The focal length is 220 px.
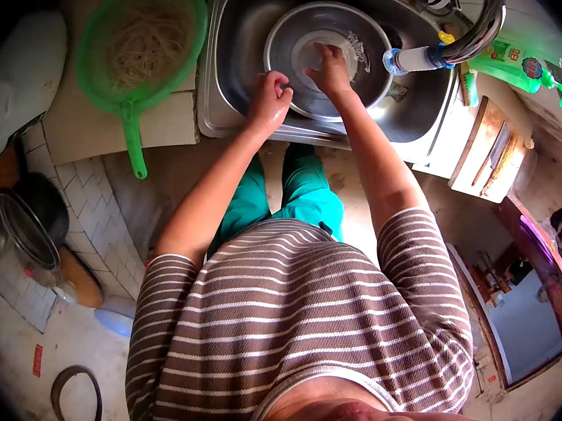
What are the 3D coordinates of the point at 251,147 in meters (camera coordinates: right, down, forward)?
(-0.046, -0.097, 0.321)

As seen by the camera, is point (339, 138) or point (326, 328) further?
point (339, 138)

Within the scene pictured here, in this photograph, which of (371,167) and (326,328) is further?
(371,167)

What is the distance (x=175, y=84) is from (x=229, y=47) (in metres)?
0.200

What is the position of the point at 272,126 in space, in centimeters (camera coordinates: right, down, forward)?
(-1.4, -13.2, 32.4)

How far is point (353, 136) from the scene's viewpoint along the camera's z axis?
0.340 m

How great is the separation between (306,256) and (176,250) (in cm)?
18.1

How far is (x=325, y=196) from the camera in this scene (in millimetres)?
649

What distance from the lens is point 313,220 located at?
575 millimetres

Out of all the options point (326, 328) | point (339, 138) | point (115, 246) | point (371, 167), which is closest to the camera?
point (326, 328)

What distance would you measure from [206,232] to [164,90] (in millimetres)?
219

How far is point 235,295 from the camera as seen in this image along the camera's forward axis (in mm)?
209

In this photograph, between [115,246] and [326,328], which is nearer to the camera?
[326,328]

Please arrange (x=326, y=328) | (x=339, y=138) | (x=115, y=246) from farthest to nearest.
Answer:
1. (x=115, y=246)
2. (x=339, y=138)
3. (x=326, y=328)

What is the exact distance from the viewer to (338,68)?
13.51 inches

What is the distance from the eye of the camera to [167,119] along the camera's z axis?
1.091 feet

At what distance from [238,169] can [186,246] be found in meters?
0.140

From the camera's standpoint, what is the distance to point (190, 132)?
1.172ft

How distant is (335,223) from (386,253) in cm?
34.6

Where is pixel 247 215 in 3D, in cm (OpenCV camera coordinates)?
(-9.3, 1.5, 59.9)

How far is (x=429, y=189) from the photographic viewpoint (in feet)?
4.698

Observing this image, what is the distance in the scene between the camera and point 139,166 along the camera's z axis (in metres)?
0.300

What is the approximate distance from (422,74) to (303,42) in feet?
1.006
